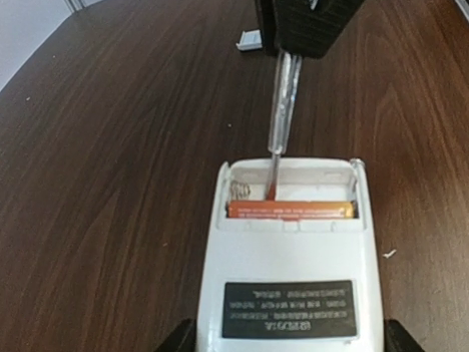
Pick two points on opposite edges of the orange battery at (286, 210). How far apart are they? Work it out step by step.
Physical size: about 4.3 cm
Opposite edges: (227, 210), (354, 210)
Size in pixels = 354 - 227 = 127 px
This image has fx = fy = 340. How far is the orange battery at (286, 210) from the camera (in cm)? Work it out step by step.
Distance = focal length * physical size / size in pixels = 340 * 4.3 / 127 = 11.5 cm
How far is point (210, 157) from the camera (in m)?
0.215
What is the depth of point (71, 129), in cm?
28.4
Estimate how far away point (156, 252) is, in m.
0.178
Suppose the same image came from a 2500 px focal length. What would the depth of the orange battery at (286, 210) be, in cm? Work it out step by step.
Distance = focal length * physical size / size in pixels = 2500 * 4.3 / 127 = 84.6 cm
